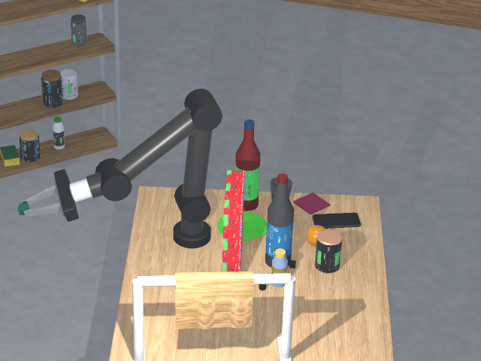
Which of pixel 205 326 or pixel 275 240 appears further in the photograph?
pixel 275 240

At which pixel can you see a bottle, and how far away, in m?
[279, 264], 3.803 m

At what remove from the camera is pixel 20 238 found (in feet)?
16.996

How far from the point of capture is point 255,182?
4.109 m

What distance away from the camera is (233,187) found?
3.778 metres

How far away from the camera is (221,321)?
136.98 inches

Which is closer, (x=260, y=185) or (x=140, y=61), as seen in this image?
(x=260, y=185)

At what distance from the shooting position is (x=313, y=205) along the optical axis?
164.85 inches

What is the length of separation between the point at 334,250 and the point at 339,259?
0.165 feet

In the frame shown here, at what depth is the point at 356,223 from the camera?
4.106 m

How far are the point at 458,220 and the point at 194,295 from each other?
2.182 metres

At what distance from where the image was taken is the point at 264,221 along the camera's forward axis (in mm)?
4089

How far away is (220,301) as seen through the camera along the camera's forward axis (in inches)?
135.65

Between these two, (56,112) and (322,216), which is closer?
(322,216)

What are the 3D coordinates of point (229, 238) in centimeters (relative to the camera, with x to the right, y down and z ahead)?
(-3.0, 16.1, 374.0)

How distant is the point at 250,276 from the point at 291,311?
162 mm

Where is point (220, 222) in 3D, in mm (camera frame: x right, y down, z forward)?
(-61, 130, 4078)

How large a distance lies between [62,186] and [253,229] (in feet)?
2.056
